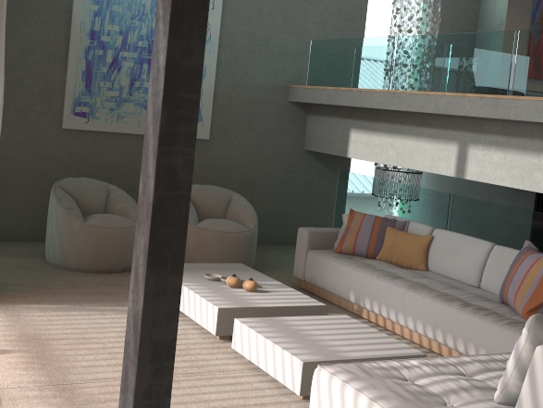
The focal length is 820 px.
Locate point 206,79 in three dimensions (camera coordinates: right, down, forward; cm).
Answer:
(-75, -144, 931)

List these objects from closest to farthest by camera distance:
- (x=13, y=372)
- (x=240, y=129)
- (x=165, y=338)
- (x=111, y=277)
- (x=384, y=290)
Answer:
(x=165, y=338) < (x=13, y=372) < (x=384, y=290) < (x=111, y=277) < (x=240, y=129)

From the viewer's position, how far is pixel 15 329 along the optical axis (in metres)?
5.59

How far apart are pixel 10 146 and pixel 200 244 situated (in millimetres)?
2291

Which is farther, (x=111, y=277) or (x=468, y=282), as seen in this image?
(x=111, y=277)

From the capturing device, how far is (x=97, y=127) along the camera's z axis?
878 centimetres

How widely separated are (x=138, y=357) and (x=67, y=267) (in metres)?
5.29

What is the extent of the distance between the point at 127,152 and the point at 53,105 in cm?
97

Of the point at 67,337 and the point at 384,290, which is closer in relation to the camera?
the point at 67,337

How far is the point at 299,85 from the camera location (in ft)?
31.7

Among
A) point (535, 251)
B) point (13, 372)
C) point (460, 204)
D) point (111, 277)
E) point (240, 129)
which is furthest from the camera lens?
point (240, 129)

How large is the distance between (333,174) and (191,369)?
5.52 metres

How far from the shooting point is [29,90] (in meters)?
8.40

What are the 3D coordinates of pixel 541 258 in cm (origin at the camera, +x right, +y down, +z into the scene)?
(189, 38, 585)

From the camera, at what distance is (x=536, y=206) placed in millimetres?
9020

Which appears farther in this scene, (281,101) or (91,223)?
(281,101)

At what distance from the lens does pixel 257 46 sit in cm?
958

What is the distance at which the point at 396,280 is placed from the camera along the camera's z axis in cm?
661

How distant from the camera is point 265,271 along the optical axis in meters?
8.46

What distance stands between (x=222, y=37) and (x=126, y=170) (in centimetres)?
190

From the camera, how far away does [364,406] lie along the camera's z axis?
3.86 m

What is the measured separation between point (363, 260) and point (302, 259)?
2.04 ft

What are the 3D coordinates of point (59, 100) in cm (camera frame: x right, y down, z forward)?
(-225, -110, 857)
